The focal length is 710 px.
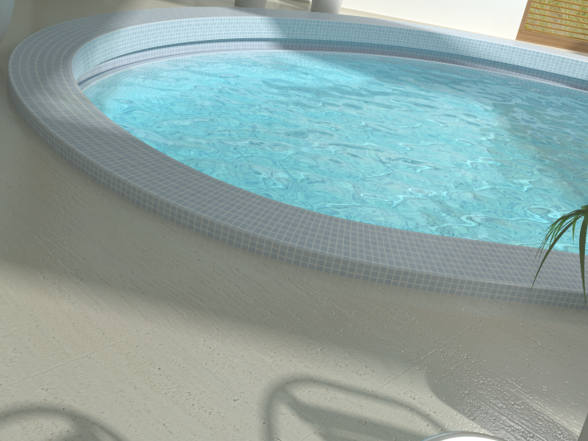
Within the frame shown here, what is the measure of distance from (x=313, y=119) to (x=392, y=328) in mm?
2998

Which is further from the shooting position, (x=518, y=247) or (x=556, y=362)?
(x=518, y=247)

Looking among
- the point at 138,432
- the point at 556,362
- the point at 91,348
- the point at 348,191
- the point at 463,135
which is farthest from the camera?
the point at 463,135

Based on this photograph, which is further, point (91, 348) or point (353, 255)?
point (353, 255)

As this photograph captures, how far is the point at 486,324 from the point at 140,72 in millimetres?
3782

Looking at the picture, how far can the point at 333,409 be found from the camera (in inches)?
81.7

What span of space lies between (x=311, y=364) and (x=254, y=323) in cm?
26

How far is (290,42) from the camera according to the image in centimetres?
715

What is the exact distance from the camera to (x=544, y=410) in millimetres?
2253

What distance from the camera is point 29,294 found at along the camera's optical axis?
90.4 inches

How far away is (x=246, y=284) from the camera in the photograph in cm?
259

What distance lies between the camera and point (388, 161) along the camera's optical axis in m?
4.75

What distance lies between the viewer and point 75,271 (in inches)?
96.8

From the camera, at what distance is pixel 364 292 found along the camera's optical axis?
269 cm

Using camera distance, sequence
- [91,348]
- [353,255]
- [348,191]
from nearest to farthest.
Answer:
[91,348] → [353,255] → [348,191]

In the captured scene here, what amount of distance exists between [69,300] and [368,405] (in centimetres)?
101

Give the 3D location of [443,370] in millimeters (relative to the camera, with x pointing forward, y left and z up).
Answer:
(2340, -491, -492)

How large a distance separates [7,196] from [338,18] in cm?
519

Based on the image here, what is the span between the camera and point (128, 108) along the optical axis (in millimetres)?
4744

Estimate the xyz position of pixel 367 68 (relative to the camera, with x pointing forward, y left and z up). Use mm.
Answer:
(7019, -735, 1518)

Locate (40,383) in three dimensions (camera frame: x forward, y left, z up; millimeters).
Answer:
(1952, 688, -443)

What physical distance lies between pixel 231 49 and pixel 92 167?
383 cm
